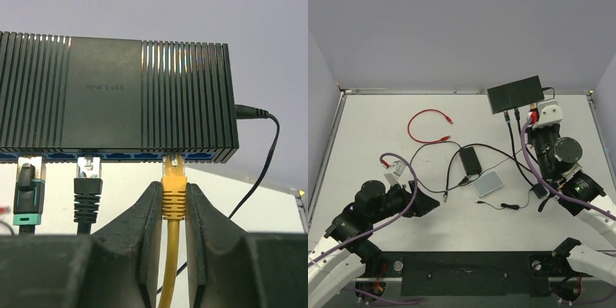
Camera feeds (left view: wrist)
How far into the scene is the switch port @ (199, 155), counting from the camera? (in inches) Close to 5.8 in.
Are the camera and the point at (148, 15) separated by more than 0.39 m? yes
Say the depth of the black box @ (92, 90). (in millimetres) 141 mm from the camera.
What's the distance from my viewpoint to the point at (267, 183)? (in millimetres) Somewhere near 717 mm.
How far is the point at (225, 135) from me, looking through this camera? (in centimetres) 13.7 cm from the camera.
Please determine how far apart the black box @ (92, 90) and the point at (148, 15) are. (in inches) I'd say 17.0 in.
